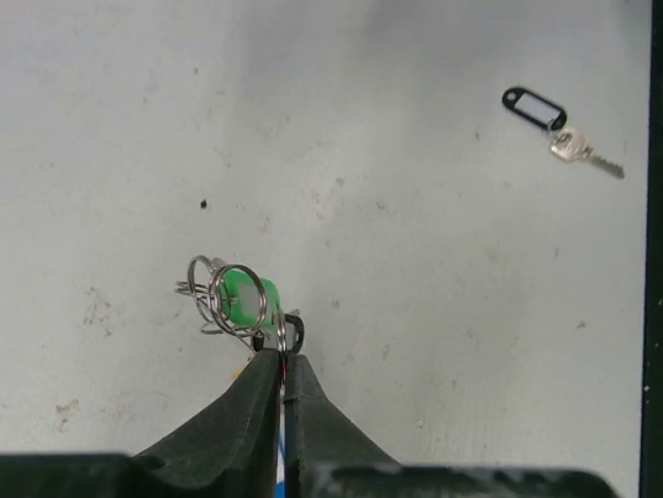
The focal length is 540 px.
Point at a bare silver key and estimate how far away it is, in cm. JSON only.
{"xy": [572, 148], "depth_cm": 37.4}
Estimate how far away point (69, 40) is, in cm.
43.5
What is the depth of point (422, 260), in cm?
35.7
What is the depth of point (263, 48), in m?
0.419
